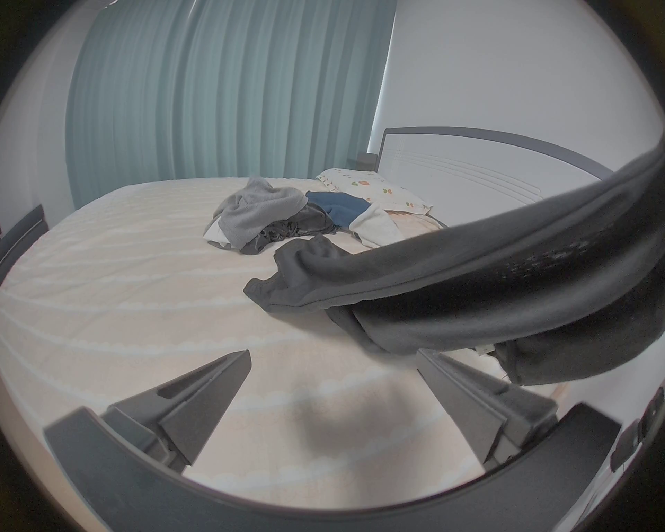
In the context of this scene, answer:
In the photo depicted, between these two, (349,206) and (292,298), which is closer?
(292,298)

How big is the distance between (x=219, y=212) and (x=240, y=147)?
3.849 ft

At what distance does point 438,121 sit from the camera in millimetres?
649

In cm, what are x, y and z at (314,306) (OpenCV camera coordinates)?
(-1.6, 4.0, 17.3)

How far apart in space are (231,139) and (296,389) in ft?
5.428

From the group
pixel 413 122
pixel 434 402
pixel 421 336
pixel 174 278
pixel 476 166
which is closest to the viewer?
pixel 421 336

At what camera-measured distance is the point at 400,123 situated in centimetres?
93.4

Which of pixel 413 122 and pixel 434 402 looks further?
pixel 413 122

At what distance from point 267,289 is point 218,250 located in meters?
0.200

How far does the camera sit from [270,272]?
12.68 inches

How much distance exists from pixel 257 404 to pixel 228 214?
1.100 feet

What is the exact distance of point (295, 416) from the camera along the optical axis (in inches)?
5.62

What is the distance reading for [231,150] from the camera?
1171 millimetres

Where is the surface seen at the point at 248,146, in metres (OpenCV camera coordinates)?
(-0.662, -0.945, 1.191)

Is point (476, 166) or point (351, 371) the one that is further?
point (476, 166)

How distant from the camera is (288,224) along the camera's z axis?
16.86 inches

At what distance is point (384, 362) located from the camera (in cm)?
20.7

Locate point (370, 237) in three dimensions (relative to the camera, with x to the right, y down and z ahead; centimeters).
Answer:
(9.6, -7.0, 43.9)

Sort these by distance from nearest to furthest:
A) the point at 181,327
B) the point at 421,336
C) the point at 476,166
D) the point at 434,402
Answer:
the point at 421,336
the point at 434,402
the point at 181,327
the point at 476,166

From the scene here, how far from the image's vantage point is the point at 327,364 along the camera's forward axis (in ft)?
0.645

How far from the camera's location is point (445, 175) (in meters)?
0.654

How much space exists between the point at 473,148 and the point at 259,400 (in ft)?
3.039

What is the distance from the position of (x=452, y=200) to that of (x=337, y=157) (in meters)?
1.180
